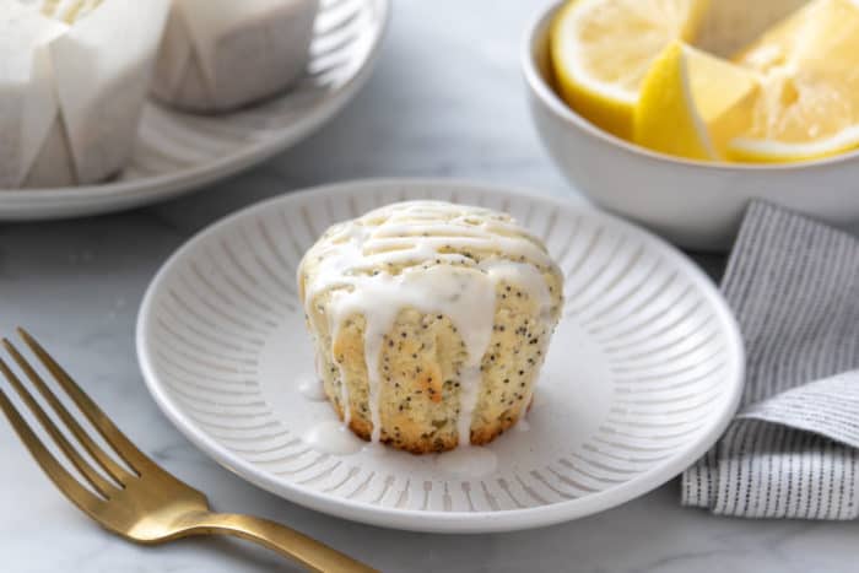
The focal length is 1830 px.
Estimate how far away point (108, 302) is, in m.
0.536
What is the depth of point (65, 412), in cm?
47.0
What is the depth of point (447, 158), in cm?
61.7
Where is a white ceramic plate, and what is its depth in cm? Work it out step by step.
Position in the image: (584, 396)
Edge pixels: (138, 347), (741, 382)
Span in pixels = √((741 − 138)² + (382 − 347)²) = 604 px
Actual span ≈ 16.5 cm
Distance from the camera = focal length × actual span / span in pixels = 1830 × 16.5 / 604 = 50.0 cm
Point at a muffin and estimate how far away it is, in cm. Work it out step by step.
Position in the image: (428, 322)
Edge pixels: (306, 312), (551, 331)
Span in pixels = √((551 − 306)² + (331 − 312)²) = 246 px
Actual span ≈ 6.3 cm
Distance from the camera = focal length × actual span / span in pixels = 1830 × 6.3 / 246 = 46.9 cm
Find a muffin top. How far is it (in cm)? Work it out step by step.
Position in the image: (426, 265)
Edge pixels: (298, 268), (554, 263)
Span in pixels = √((554 − 298)² + (268 − 263)²) = 256 px
Actual span ≈ 6.6 cm
Distance from the camera = focal length × actual span / span in pixels = 1830 × 6.6 / 256 = 47.2 cm
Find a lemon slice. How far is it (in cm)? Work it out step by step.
Position in the image: (693, 103)
Edge pixels: (633, 129), (756, 79)
Span in pixels = √((756 − 633)² + (129 − 79)²) = 133 px
Actual span ≈ 3.9 cm
Distance from the camera = focal length × actual span / span in pixels = 1830 × 3.9 / 133 = 53.7 cm
